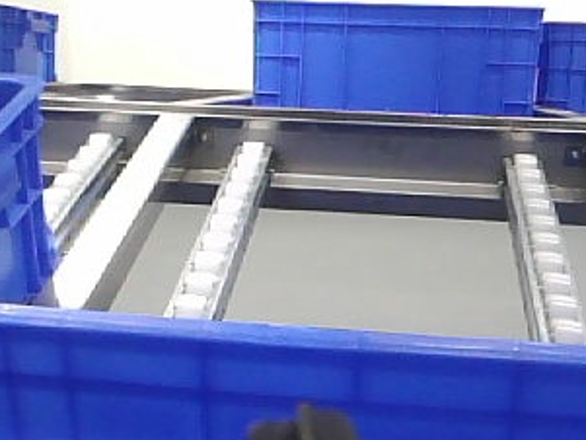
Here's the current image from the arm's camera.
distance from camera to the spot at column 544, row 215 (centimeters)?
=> Roughly 95.0 cm
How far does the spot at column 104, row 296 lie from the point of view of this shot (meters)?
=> Roughly 0.782 m
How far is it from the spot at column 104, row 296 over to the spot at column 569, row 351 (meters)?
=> Roughly 0.456 m
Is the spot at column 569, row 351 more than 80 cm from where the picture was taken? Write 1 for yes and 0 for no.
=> 0
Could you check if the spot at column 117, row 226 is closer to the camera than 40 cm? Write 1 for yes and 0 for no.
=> 0
